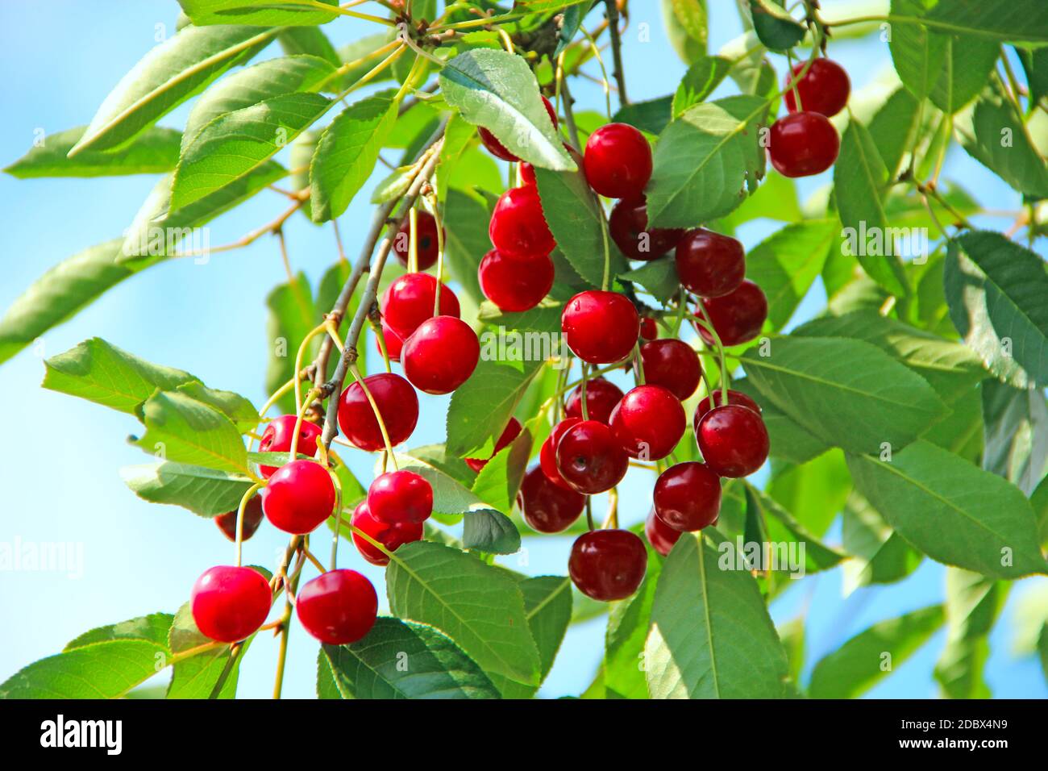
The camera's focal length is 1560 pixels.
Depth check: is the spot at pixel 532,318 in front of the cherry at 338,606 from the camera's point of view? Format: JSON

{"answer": false}

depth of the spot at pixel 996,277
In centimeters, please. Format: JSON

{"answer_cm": 50.6}

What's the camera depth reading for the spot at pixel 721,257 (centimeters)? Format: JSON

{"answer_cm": 42.0}

